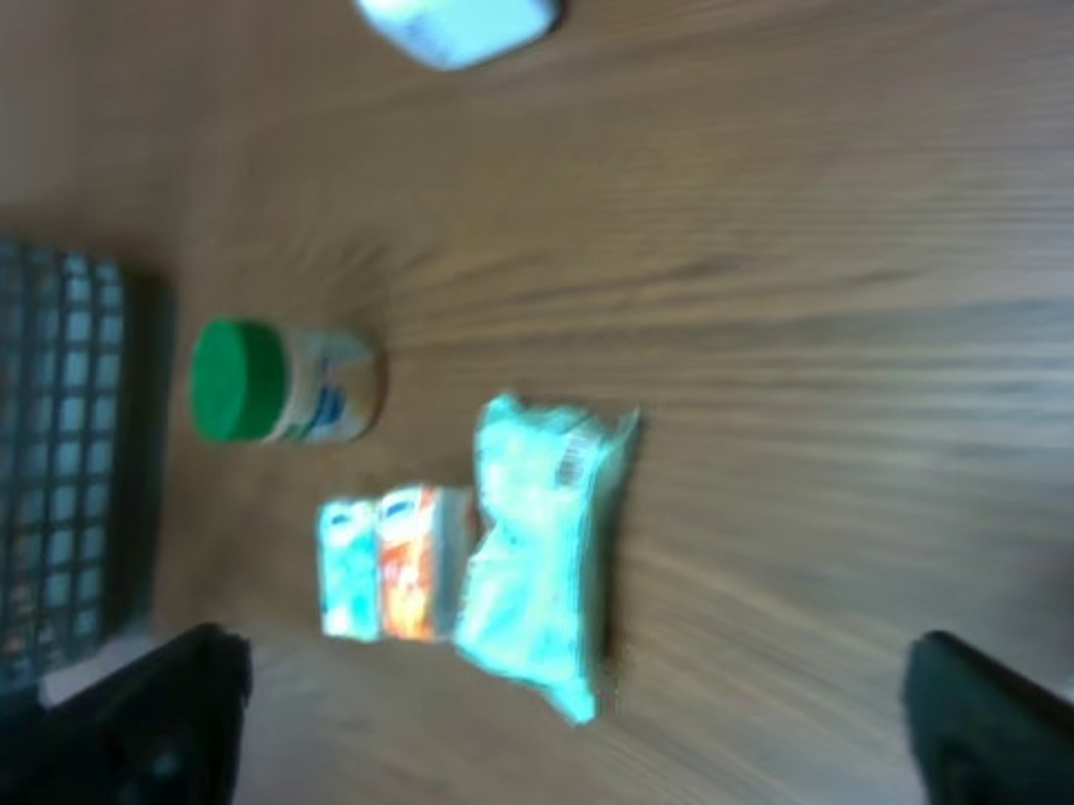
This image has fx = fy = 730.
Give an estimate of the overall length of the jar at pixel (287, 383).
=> 10.0 centimeters.
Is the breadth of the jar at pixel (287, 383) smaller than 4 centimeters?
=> Nope.
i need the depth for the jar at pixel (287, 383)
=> 37.7 centimeters.
